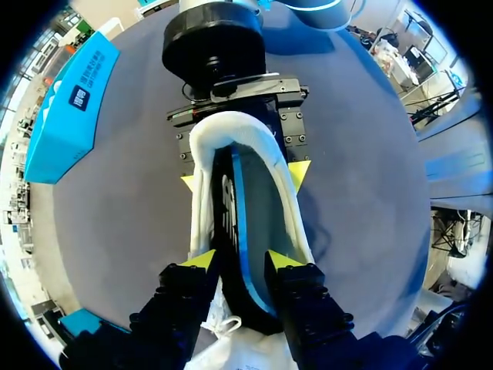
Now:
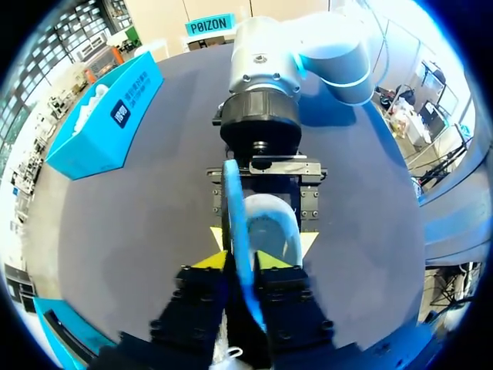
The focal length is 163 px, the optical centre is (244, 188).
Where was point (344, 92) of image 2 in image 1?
[316, 17]
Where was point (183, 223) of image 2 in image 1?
[158, 183]
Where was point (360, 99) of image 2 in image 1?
[334, 24]
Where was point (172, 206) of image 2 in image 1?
[144, 169]
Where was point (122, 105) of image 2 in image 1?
[80, 89]
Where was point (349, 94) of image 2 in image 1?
[321, 18]
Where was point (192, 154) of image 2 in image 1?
[155, 110]
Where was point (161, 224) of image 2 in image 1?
[138, 192]
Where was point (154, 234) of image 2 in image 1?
[134, 205]
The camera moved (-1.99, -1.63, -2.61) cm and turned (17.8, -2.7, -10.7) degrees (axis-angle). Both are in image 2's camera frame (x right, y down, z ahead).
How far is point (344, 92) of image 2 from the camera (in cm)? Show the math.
Same point in image 1: (316, 17)
Lens distortion: too large to triangulate
Depth ≈ 19.2 cm
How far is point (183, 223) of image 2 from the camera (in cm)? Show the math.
Same point in image 1: (158, 183)
Lens distortion: too large to triangulate
Depth ≈ 22.9 cm
